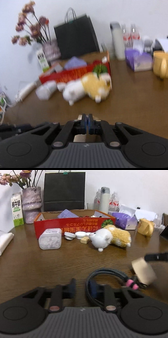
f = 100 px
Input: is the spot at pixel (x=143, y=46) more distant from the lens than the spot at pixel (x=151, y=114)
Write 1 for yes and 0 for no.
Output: 1
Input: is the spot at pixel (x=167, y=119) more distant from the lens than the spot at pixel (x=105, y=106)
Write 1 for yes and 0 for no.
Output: 0
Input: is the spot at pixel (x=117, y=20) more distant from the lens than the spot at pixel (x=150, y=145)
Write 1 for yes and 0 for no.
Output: 1
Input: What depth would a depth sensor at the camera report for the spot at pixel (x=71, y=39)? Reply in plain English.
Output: It's about 571 mm away.
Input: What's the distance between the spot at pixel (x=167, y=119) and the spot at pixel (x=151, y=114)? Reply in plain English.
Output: About 43 mm.
